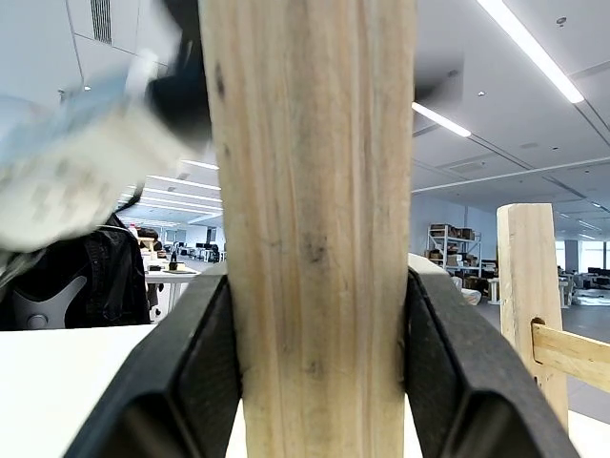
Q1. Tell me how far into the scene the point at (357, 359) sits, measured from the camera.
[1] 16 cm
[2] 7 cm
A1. [2] 7 cm

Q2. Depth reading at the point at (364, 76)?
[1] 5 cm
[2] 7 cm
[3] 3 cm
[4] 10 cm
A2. [2] 7 cm

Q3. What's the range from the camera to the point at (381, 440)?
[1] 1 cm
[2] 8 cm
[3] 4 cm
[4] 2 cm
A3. [2] 8 cm

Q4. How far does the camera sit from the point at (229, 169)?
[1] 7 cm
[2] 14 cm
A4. [1] 7 cm

